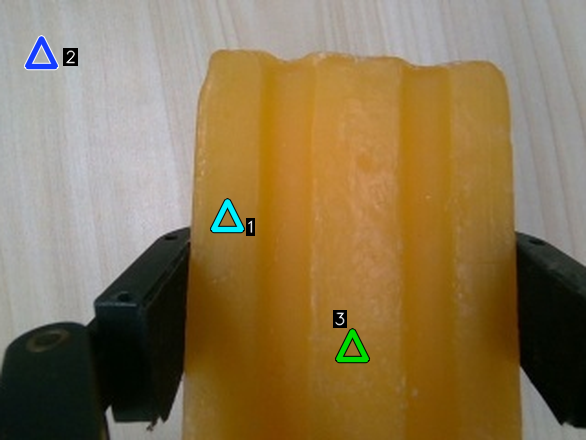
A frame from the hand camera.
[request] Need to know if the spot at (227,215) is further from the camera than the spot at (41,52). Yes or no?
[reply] No.
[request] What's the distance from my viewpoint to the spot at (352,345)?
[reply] 76 mm.
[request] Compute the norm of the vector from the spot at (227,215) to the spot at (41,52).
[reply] 166 mm.
